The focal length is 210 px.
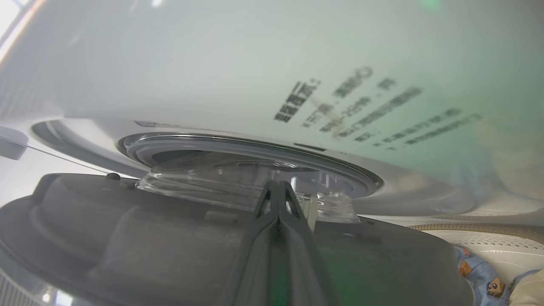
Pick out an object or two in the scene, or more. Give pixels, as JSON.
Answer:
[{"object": "door", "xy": [127, 238]}, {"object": "grey gasket", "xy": [254, 148]}]

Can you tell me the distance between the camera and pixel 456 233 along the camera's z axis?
33.5 cm
